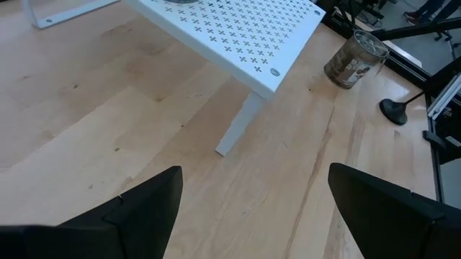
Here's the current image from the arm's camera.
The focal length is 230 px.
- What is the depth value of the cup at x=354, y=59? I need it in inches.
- 17.5 in.
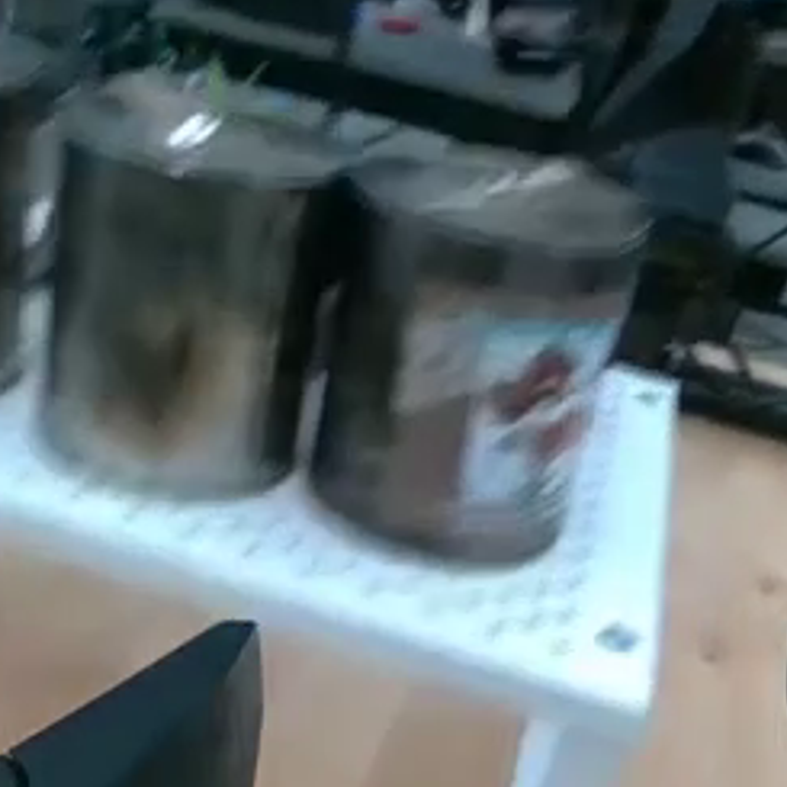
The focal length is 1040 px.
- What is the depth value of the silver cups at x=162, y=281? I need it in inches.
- 9.5 in.
